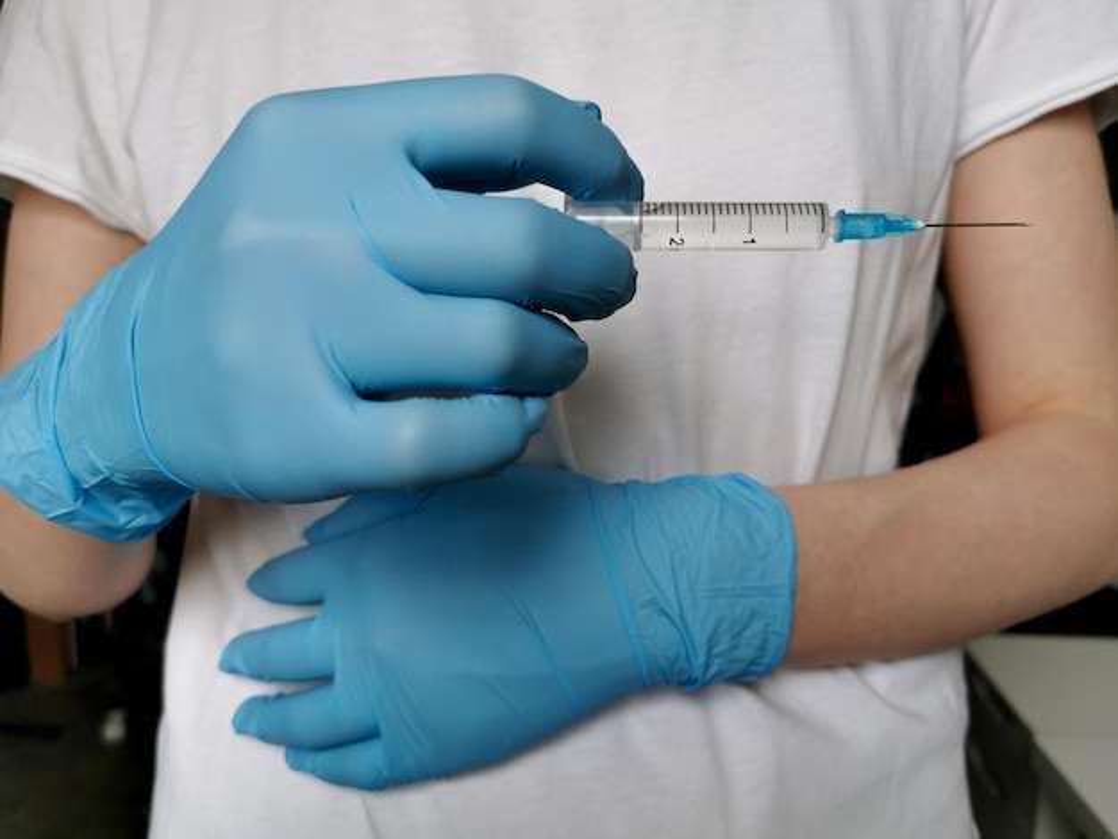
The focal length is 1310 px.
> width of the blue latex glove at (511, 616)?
roughly 3.4 inches
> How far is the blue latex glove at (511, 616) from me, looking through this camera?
roughly 17.0 inches
